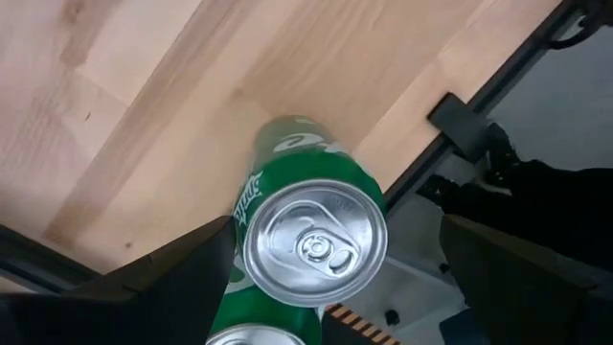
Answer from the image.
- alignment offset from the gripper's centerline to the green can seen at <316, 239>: Left by 0.7 centimetres / down by 0.5 centimetres
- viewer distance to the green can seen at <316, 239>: 11.4 centimetres
